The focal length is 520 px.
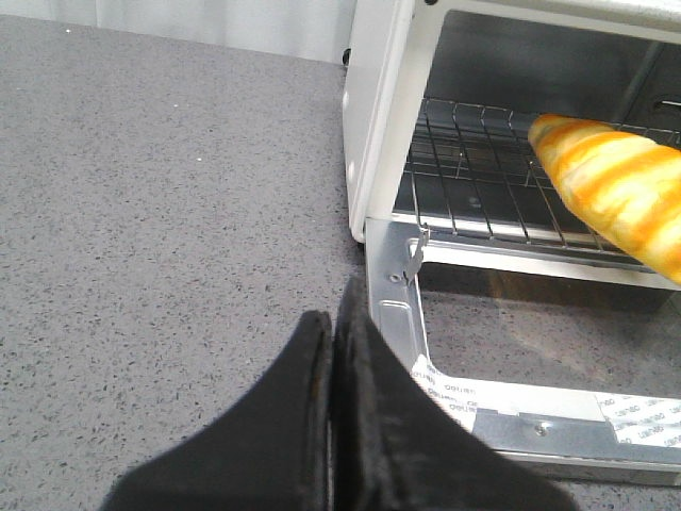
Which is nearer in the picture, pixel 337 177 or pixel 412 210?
pixel 412 210

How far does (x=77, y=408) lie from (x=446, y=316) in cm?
22.5

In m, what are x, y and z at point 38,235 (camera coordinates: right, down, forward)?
(-0.205, 0.003, 0.357)

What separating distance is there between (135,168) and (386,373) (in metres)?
0.40

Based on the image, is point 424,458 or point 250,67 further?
point 250,67

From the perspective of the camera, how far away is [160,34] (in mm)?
660

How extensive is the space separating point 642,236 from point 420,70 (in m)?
0.16

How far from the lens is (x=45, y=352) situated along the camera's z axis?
0.29 m

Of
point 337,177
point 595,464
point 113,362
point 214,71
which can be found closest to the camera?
point 595,464

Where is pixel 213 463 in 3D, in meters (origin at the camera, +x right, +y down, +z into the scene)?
(-0.015, 0.027, 0.060)

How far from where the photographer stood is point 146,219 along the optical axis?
386 mm

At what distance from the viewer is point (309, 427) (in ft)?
0.24

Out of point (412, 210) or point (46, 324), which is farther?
point (412, 210)

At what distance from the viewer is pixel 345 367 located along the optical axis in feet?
0.33

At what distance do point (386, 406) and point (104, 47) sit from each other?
0.65 m

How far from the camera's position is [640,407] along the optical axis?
0.28 metres

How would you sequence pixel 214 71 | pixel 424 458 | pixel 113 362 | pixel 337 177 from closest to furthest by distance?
pixel 424 458, pixel 113 362, pixel 337 177, pixel 214 71

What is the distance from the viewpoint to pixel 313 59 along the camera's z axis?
68.3 centimetres

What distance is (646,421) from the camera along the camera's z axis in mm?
272

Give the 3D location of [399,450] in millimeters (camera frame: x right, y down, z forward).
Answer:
(7, 27, 65)

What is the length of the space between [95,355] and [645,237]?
12.56 inches

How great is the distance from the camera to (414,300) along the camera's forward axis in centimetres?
30.8

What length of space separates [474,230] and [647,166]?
11.0 centimetres
